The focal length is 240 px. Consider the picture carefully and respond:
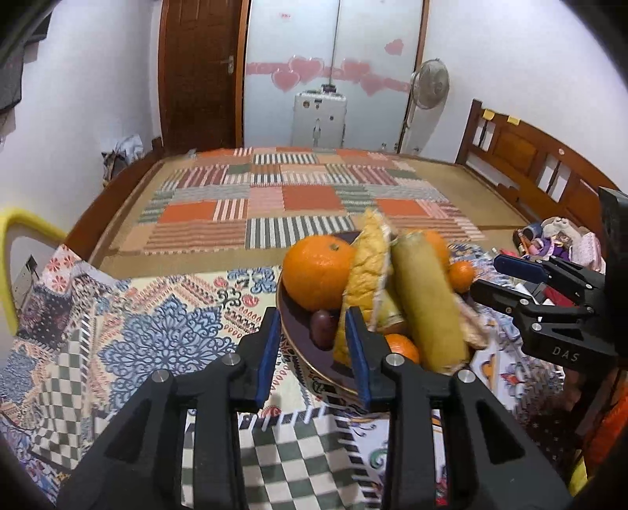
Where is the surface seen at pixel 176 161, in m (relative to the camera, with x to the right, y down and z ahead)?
(-0.664, -0.437, 0.961)

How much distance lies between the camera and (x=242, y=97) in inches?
60.49

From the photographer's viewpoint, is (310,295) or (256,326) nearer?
(310,295)

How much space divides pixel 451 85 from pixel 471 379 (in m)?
2.083

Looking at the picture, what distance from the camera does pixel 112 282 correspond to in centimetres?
39.2

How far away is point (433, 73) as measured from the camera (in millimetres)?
1202

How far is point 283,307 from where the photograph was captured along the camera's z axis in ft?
0.621

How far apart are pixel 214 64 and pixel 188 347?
2.605m

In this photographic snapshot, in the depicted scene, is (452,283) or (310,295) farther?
(452,283)

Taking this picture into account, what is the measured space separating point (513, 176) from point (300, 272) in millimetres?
1497

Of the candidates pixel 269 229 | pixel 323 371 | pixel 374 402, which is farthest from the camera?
pixel 269 229

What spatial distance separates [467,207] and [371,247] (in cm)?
97.2

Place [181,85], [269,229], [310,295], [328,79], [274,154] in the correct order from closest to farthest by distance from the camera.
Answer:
1. [310,295]
2. [269,229]
3. [274,154]
4. [328,79]
5. [181,85]

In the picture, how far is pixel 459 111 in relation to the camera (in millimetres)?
1314

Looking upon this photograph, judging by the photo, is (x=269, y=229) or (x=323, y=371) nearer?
(x=323, y=371)

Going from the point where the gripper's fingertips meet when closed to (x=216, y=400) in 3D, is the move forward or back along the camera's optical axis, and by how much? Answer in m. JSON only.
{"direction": "back", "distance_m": 0.074}

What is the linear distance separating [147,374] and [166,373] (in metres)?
0.133

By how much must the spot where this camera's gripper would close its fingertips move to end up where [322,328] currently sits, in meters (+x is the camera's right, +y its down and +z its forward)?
(0.006, 0.021, 0.041)

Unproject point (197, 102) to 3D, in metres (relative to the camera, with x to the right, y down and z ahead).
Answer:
(-1.194, -1.537, 1.901)

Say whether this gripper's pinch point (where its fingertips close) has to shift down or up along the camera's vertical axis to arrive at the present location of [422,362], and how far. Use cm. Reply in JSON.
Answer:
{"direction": "down", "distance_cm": 4.0}

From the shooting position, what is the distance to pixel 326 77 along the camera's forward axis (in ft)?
5.159

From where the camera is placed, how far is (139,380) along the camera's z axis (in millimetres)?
139

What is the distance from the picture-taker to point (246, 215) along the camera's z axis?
655mm

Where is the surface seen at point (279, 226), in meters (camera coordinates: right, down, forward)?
(-0.092, -0.070, 0.630)

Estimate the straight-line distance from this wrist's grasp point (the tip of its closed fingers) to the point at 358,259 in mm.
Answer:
49

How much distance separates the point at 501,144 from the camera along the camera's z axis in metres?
1.027

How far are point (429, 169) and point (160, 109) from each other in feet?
8.419
